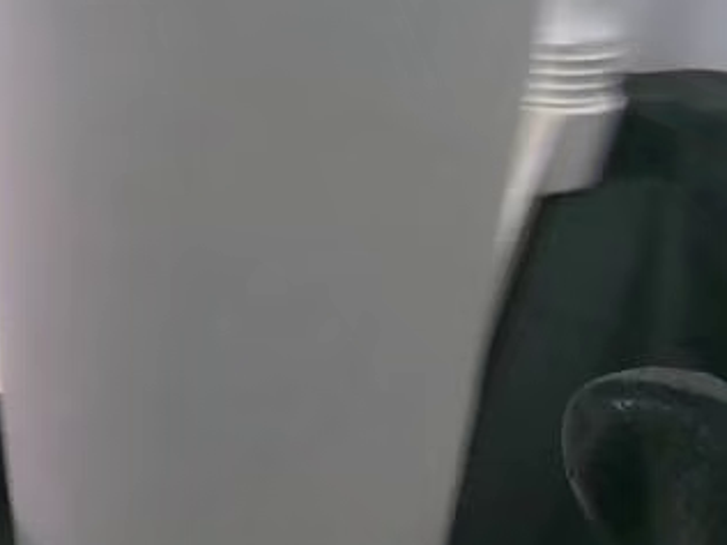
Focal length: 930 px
Is the leg at (x=235, y=244) less than 9 centimetres away from where the picture was taken?
Options: No | Yes
Yes
Could you check if the surface at (x=74, y=265) is closer to the camera than 2.7 centimetres?
Options: Yes | No
No
Say how far the leg at (x=235, y=244) is from the surface at (x=74, y=265). Use centimeters.
1.1 centimetres
distance camera the surface at (x=148, y=242)
Options: 5.8 centimetres | 0.7 centimetres | 1.5 centimetres | 2.9 centimetres
5.8 centimetres
Tell me the distance from the camera to the surface at (x=426, y=247).
Options: 6.4 centimetres | 3.5 centimetres
6.4 centimetres
Report the depth value at the surface at (x=192, y=440).
Options: 6.2 centimetres | 1.2 centimetres | 3.6 centimetres | 2.1 centimetres
6.2 centimetres
What distance is the surface at (x=192, y=364) from the camera at?
Options: 9.6 centimetres | 15.5 centimetres | 6.0 centimetres
6.0 centimetres
How far away does the surface at (x=10, y=495) sit from the point where this was shot?
Options: 15.0 centimetres | 7.4 centimetres | 5.2 centimetres | 10.6 centimetres
7.4 centimetres
